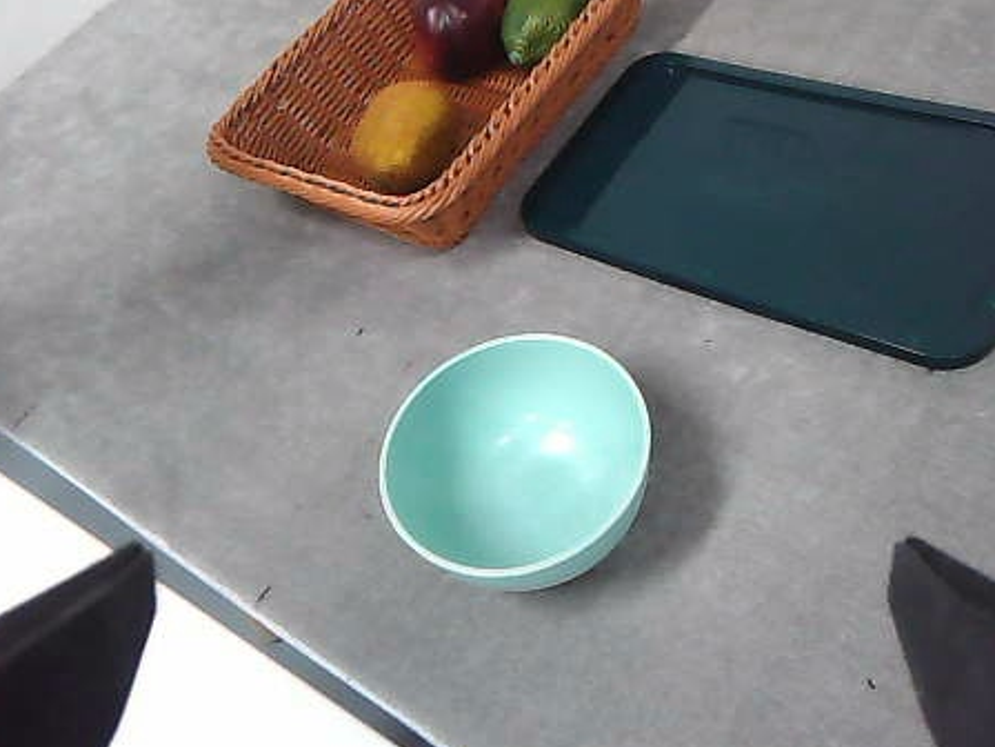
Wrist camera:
Input: What lateral correction lines the TCP up with the dark teal rectangular plate at (882, 223)?
Output: Looks like 184 millimetres right.
Input: If the gripper moves 200 millimetres in the direction it points, is it still short of the teal-green bowl at (516, 447), or not? Return a boolean.
Output: true
Input: left/right distance from the fingertips to the teal-green bowl at (516, 447)
Output: Around 3 millimetres left.
